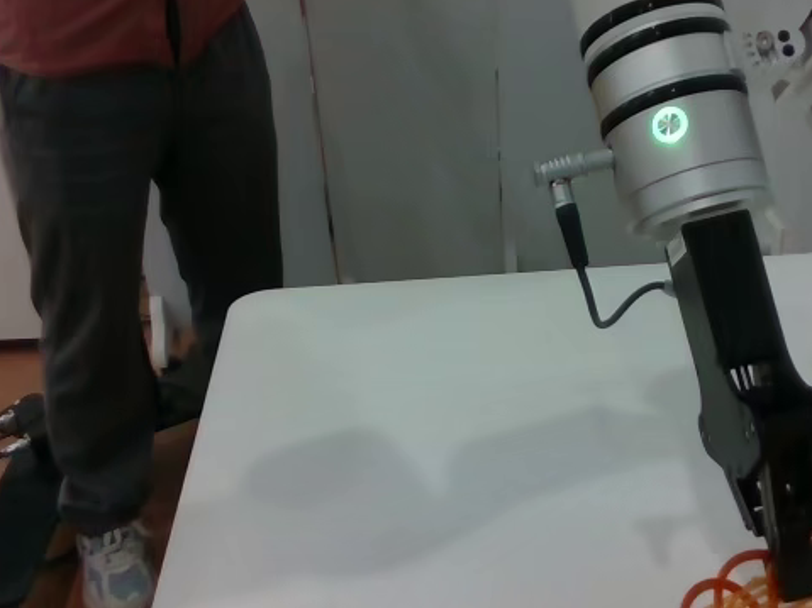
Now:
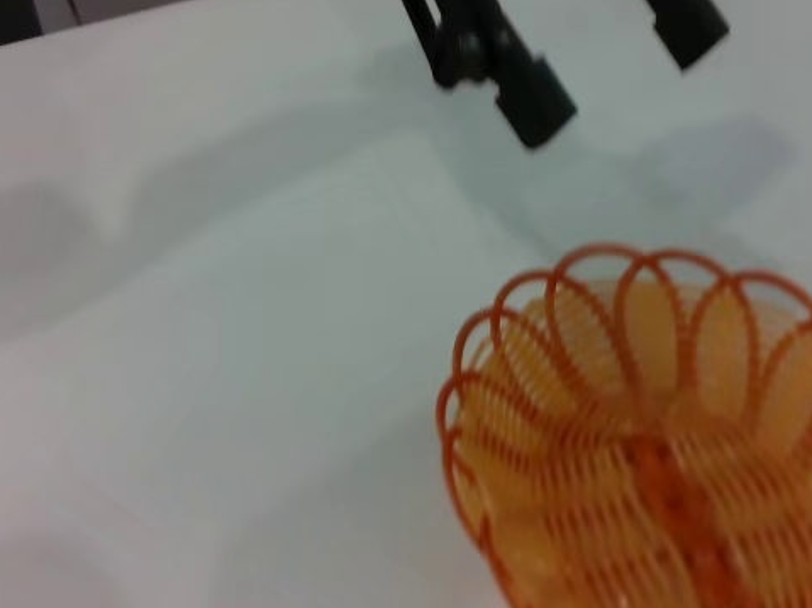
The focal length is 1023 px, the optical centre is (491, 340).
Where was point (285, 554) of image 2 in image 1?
out of view
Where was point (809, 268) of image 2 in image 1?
out of view
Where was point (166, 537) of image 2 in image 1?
out of view
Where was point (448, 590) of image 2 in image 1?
out of view
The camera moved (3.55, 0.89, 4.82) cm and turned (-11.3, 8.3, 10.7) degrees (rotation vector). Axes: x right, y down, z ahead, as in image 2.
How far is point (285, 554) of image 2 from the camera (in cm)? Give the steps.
Same point in image 1: out of view, so can't triangulate
Estimated depth: about 35.3 cm
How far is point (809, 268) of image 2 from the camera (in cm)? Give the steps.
Same point in image 1: out of view, so can't triangulate
Estimated depth: about 44.4 cm
